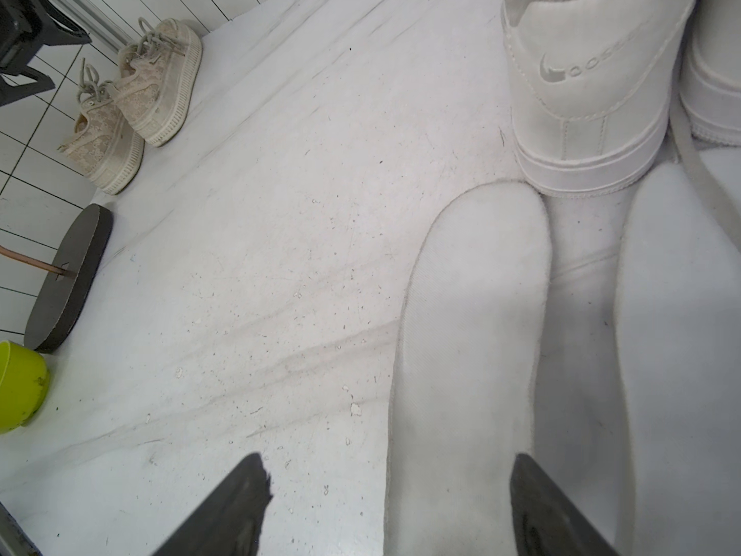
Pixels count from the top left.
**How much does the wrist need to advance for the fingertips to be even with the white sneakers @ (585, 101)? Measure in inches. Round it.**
4 inches

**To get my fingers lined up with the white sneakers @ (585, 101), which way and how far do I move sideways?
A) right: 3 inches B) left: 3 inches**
A)

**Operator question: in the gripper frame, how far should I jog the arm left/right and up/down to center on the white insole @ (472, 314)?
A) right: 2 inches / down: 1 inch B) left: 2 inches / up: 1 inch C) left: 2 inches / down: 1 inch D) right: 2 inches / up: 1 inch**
A)

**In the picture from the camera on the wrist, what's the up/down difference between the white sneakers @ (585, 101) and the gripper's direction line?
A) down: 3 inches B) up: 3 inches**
B)

